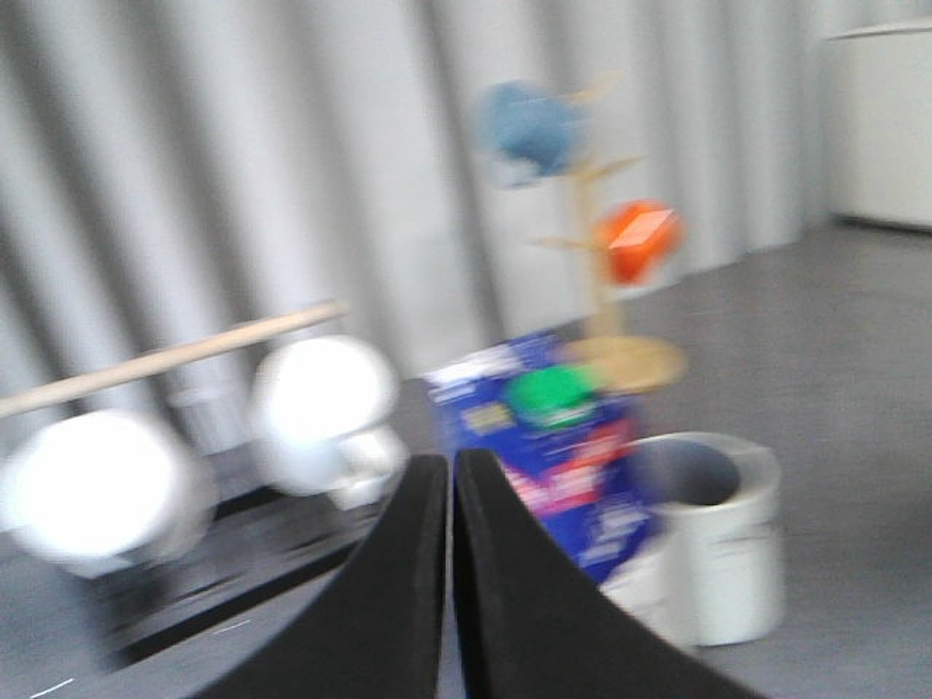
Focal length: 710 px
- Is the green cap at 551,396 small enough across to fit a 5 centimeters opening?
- yes
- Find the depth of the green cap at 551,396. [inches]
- 12.0 inches
